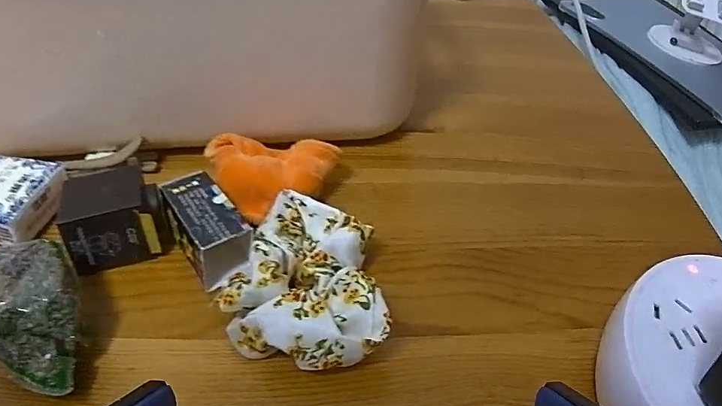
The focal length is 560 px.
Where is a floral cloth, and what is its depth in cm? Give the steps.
Pixel: (305, 300)
Opposite edges: (249, 256), (385, 338)
Size in pixels = √((385 - 249)² + (338 - 256)²) = 159 px
True size ≈ 6.0 cm
Distance from the camera = focal length · true size / size in pixels = 560 · 6.0 / 159 = 21.1 cm
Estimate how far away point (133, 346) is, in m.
0.210
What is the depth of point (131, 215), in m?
0.226
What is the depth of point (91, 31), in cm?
23.9
